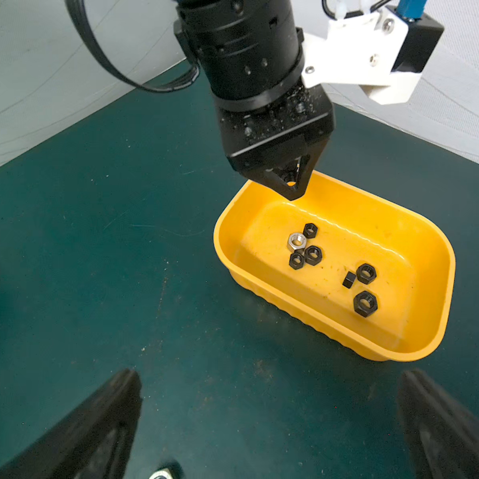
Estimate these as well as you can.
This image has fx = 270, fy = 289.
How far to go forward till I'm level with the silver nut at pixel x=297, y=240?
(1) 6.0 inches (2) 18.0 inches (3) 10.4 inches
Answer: 3
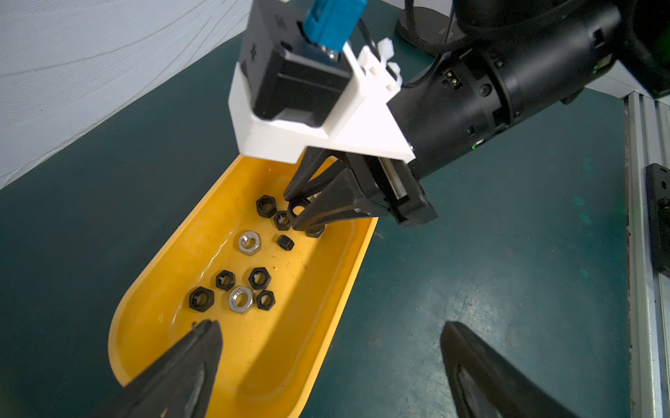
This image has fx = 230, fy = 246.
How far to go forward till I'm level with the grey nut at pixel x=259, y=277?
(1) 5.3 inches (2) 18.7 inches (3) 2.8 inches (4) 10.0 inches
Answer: 1
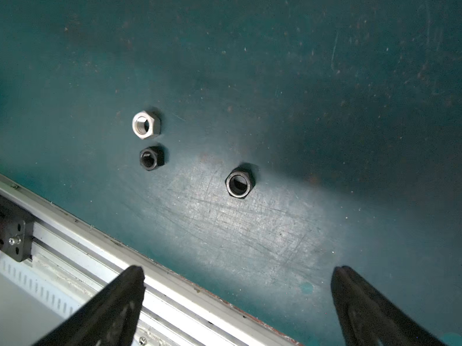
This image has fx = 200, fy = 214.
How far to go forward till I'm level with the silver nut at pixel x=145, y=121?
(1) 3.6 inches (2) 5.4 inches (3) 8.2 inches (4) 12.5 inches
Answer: 2
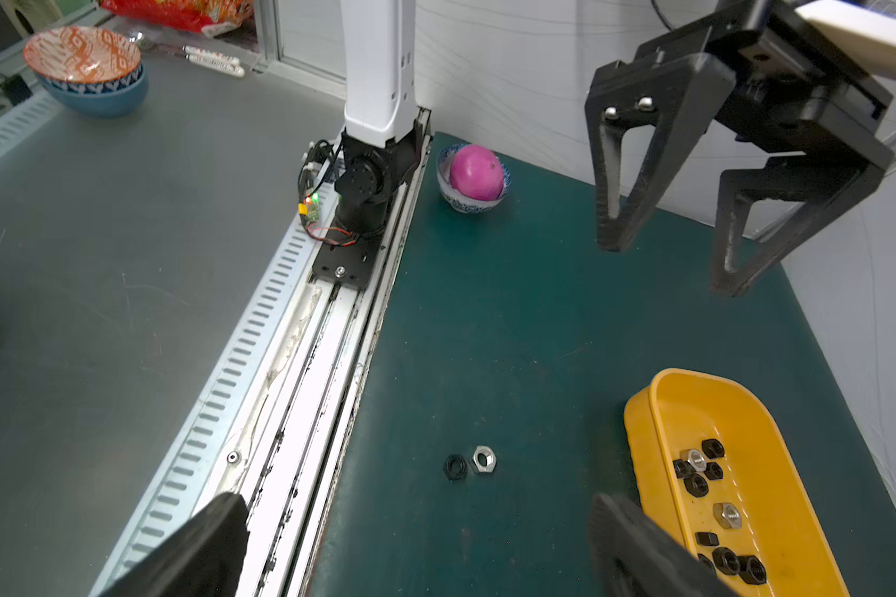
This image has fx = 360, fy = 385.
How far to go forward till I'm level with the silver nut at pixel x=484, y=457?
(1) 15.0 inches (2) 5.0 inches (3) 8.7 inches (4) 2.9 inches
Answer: 3
